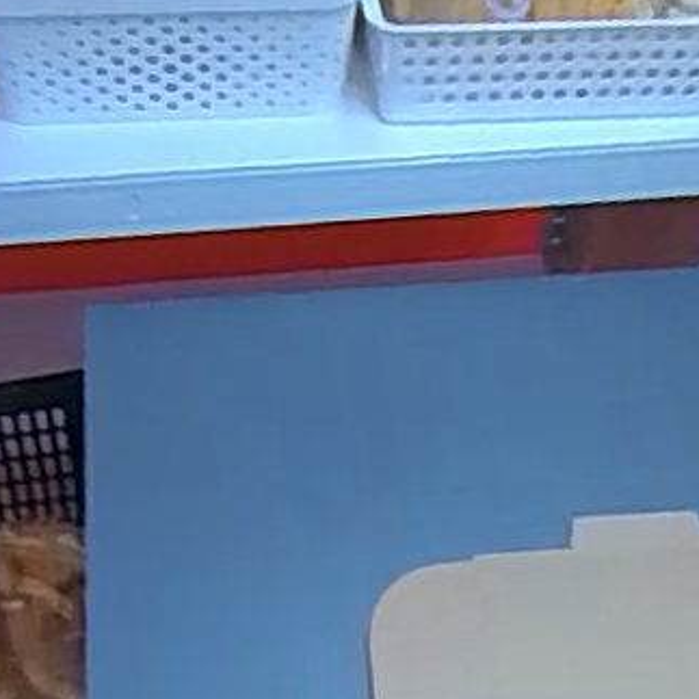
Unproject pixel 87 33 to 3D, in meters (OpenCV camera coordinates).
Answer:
(-0.158, -0.191, 0.784)

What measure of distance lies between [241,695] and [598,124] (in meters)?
0.52

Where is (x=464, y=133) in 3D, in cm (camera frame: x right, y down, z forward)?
(7.7, -14.5, 86.3)

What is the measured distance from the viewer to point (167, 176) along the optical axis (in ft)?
2.72

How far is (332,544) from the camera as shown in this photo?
100.1cm

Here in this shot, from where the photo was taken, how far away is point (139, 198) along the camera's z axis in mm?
830

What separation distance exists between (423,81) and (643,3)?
0.508 ft

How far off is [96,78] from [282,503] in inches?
14.33

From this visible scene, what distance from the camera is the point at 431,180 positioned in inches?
34.17

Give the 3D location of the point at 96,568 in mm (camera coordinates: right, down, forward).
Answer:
(-199, 172, 1033)

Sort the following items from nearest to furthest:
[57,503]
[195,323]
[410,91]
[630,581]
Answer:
[630,581] → [410,91] → [195,323] → [57,503]

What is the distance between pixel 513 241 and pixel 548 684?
0.68 m

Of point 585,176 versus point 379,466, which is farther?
point 379,466

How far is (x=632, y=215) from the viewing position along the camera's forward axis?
1306mm

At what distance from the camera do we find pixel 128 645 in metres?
1.04

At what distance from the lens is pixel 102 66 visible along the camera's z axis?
2.639 feet

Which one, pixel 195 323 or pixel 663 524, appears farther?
pixel 195 323

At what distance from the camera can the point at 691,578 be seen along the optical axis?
30.75 inches

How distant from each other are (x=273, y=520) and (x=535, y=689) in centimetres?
32.1

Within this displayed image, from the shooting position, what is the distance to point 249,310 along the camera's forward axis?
3.074 ft

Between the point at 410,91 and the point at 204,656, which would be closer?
the point at 410,91

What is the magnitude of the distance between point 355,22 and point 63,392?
1.241 ft

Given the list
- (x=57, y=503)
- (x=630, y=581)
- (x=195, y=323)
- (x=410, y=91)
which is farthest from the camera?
(x=57, y=503)
